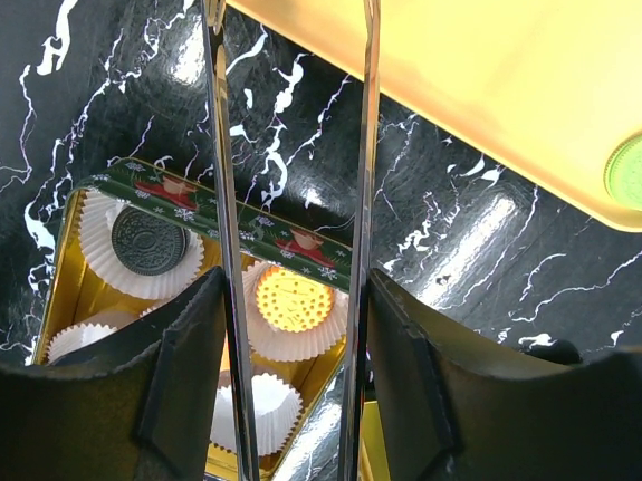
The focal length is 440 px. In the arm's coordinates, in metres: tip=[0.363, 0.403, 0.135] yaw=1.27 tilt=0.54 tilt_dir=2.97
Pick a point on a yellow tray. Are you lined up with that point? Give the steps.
Yellow tray: at (516, 46)
Where the gripper would land: (312, 184)
Error right in the image ≈ 0.106 m
Error up in the image ≈ 0.077 m
Image right, in the arm's axes = (cos(yaw), sin(yaw)) = (cos(1.27), sin(1.27)) = (0.296, 0.955)
Image up, in the arm's axes = (-sin(yaw), cos(yaw)) = (-0.955, 0.296)
Move = error right × image right + error up × image up = 0.106 × (0.296, 0.955) + 0.077 × (-0.955, 0.296) = (-0.042, 0.124) m
Target = tip + move = (0.363, 0.403) + (-0.042, 0.124) = (0.321, 0.527) m
Distance to move = √((-0.042)² + 0.124²) = 0.131 m
Lined up (within 0.02 m)? 0.131 ≥ 0.02, so no
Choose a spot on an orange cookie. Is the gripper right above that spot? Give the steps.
Orange cookie: at (293, 302)
Where the gripper would land: (312, 184)
Error right in the image ≈ -0.011 m
Error up in the image ≈ -0.073 m
Image right, in the arm's axes = (cos(yaw), sin(yaw)) = (cos(1.27), sin(1.27)) = (0.296, 0.955)
Image up, in the arm's axes = (-sin(yaw), cos(yaw)) = (-0.955, 0.296)
Move = error right × image right + error up × image up = -0.011 × (0.296, 0.955) + (-0.073) × (-0.955, 0.296) = (0.066, -0.032) m
Target = tip + move = (0.363, 0.403) + (0.066, -0.032) = (0.429, 0.371) m
Distance to move = √(0.066² + (-0.032)²) = 0.073 m
Lined up (within 0.02 m)? 0.073 ≥ 0.02, so no
